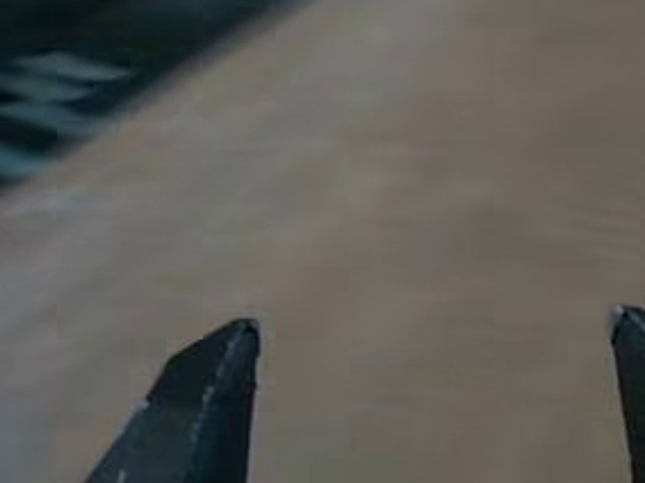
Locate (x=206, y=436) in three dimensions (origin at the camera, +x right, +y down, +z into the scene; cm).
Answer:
(-1.0, 1.7, 8.2)

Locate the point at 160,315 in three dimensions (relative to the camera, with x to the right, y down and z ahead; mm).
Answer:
(-71, 33, 408)

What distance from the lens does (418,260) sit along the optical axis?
41.3 cm

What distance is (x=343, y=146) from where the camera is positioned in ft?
1.68

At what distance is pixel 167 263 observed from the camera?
17.36 inches

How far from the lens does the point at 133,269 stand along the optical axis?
44.1cm

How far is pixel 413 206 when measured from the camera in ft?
1.48

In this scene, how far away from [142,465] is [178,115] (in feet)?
1.69

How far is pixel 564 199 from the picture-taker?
43.6 cm

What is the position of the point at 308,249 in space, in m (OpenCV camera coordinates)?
(-0.006, 0.004, 0.435)

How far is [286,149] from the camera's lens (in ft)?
1.70

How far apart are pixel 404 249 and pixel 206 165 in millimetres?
146

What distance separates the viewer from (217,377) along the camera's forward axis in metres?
0.09

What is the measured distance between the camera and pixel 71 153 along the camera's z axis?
0.55m
